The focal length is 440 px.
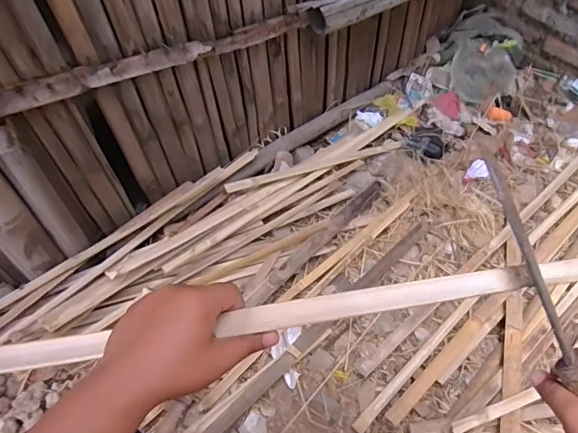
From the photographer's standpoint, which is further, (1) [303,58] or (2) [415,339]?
(1) [303,58]

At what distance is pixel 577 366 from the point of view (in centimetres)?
34.4

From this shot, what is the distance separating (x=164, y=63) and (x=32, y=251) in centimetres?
40.8

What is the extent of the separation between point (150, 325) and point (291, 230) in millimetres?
670

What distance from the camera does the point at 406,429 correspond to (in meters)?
0.752

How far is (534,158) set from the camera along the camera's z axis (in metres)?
1.176

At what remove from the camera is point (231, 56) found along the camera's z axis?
0.972 metres

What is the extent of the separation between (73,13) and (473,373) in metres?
0.918

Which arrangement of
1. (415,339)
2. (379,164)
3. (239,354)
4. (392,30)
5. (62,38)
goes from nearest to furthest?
1. (239,354)
2. (62,38)
3. (415,339)
4. (379,164)
5. (392,30)

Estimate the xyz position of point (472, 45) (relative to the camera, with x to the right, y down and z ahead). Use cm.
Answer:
(57.4, -52.0, 138.6)

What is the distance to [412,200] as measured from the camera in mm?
1072

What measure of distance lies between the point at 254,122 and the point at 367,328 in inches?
21.71

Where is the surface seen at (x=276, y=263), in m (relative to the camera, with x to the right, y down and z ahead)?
(-0.020, 0.103, 0.932)

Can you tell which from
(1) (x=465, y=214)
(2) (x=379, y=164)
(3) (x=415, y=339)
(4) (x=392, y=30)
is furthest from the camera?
(4) (x=392, y=30)

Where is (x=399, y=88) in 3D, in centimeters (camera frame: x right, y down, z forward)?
(33.7, -37.3, 134.9)

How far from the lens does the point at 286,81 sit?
3.663 feet

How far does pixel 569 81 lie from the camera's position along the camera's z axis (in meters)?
1.319

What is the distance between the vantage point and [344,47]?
1200 mm

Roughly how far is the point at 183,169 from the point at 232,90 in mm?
202

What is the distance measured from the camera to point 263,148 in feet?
3.689

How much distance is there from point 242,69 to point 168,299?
742mm

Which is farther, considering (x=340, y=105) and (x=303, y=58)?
(x=340, y=105)

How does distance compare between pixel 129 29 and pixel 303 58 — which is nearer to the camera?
pixel 129 29
